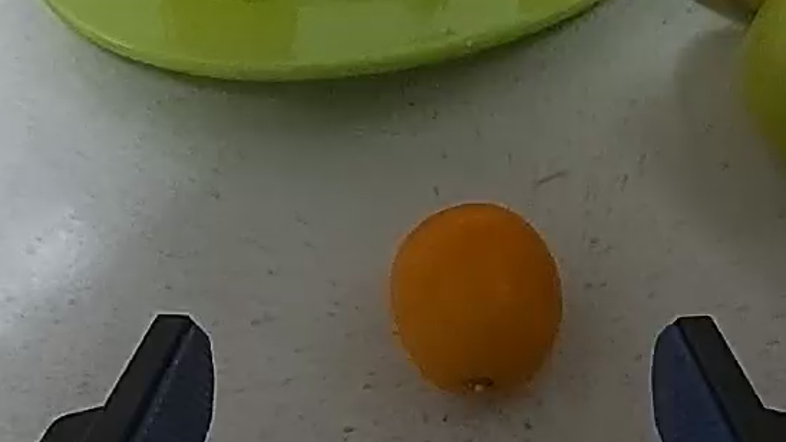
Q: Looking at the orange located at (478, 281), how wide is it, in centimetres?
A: The real-world width of the orange located at (478, 281) is close to 3.1 cm.
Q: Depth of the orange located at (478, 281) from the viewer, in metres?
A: Looking through the camera, the orange located at (478, 281) is about 0.149 m away.
